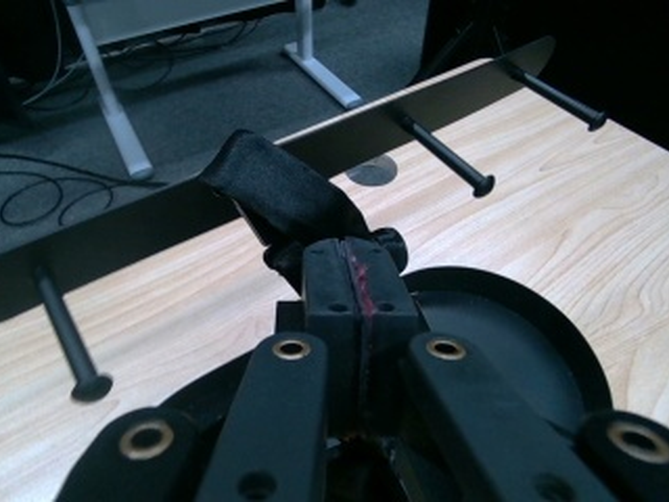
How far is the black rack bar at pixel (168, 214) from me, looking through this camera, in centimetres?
13.0

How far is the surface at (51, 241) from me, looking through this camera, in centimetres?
11.1

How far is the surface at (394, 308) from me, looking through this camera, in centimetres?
8.5

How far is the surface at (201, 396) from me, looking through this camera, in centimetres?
26.6

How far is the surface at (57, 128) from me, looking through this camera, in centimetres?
144.6

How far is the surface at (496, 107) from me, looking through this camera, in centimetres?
49.4

